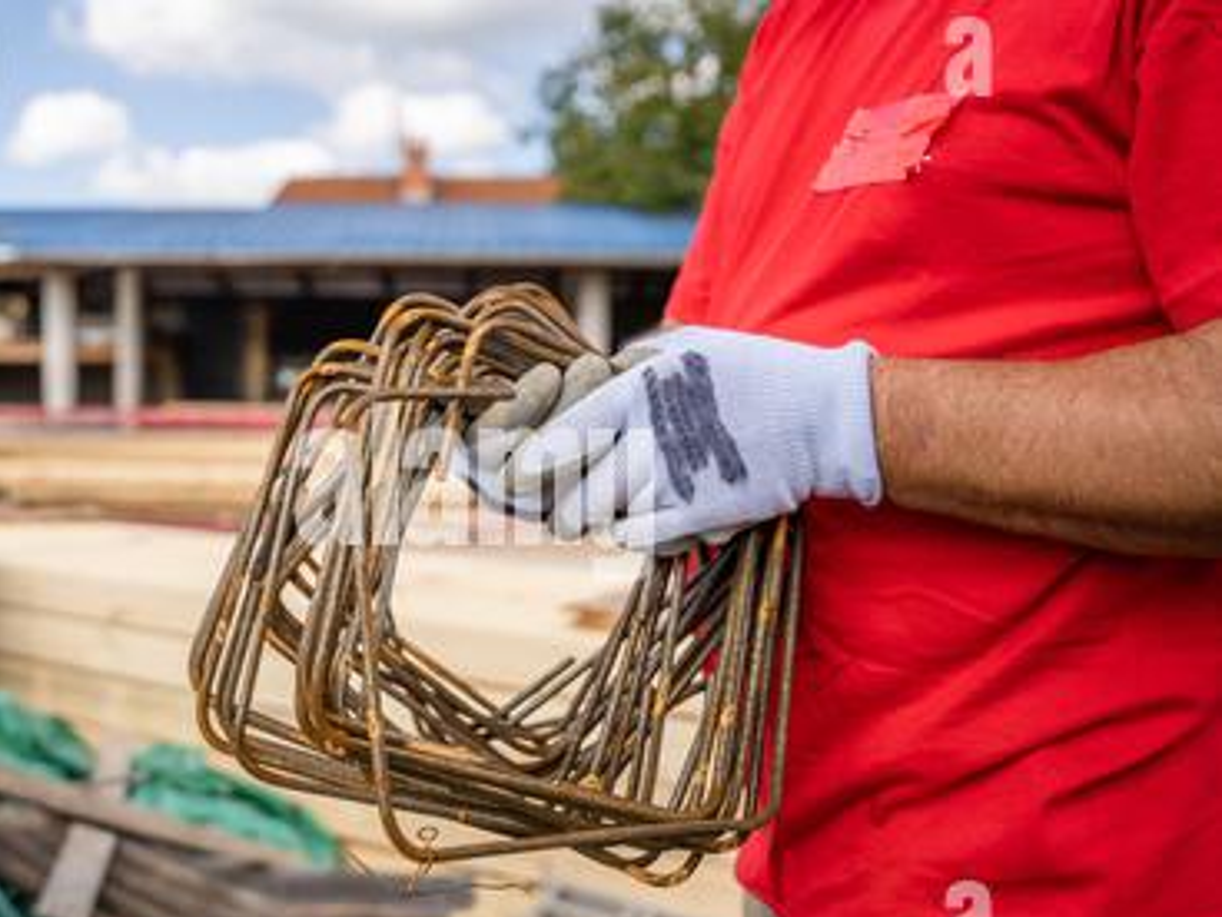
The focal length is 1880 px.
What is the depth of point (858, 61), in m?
1.00
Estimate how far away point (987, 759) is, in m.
0.94
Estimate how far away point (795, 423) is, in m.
0.92
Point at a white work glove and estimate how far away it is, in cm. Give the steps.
Pixel: (705, 440)
Endpoints: (513, 483), (871, 403)
Size in the image = √((871 − 513)² + (483 − 403)²) = 367 px
True size ≈ 18.0 cm
Depth = focal length × true size ÷ size in the image = 1880 × 18.0 ÷ 367 = 92.2 cm
